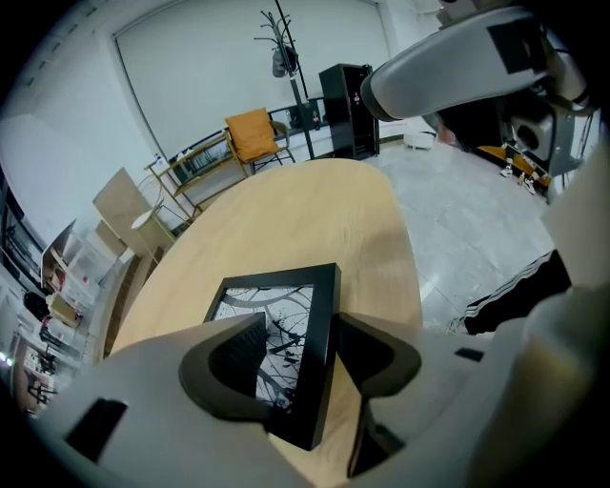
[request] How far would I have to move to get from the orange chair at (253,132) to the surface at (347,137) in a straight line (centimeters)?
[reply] 99.8
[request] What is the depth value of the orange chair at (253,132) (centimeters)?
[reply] 107.4
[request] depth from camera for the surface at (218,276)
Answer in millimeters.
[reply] 198
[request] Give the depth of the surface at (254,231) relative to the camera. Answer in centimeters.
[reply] 25.5
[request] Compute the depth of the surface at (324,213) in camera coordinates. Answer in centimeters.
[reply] 24.4
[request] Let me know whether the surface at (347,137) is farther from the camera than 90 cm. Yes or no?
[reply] yes
